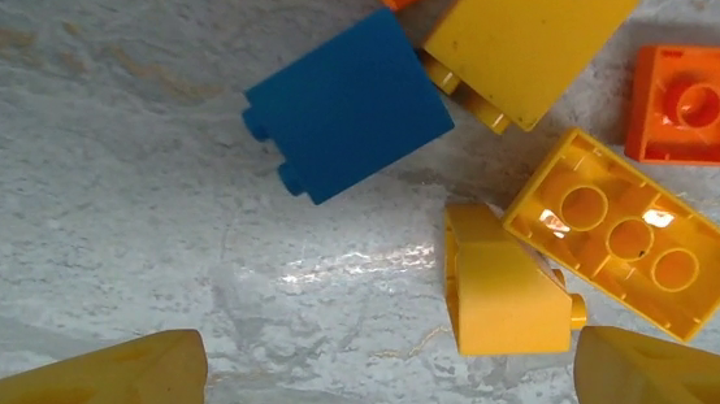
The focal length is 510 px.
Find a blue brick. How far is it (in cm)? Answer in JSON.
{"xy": [350, 105], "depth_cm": 11.6}
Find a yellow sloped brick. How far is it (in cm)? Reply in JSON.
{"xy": [502, 282], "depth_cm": 12.6}
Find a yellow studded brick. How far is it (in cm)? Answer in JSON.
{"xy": [628, 234], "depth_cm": 13.7}
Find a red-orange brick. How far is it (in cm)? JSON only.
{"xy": [698, 103], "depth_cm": 14.0}
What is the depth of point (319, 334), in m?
0.165
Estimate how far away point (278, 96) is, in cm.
11.6
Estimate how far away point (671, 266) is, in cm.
14.0
